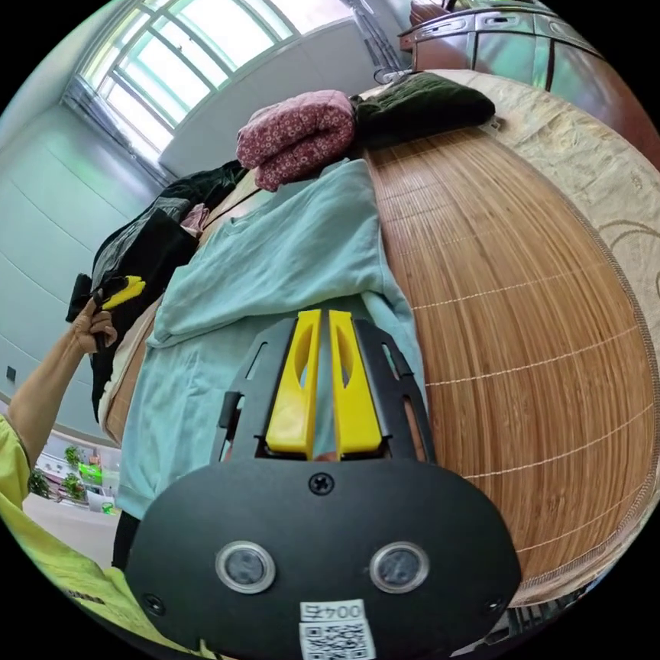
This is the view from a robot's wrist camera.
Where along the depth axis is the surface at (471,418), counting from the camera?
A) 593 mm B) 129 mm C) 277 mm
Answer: B)
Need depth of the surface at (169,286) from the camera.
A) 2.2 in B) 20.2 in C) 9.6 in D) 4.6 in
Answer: B)
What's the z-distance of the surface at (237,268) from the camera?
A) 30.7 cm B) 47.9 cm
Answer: A)
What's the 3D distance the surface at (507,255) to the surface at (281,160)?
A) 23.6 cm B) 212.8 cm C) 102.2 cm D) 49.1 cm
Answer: D)
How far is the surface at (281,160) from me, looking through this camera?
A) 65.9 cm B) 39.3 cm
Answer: B)
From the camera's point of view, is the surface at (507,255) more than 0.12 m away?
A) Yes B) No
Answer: A)
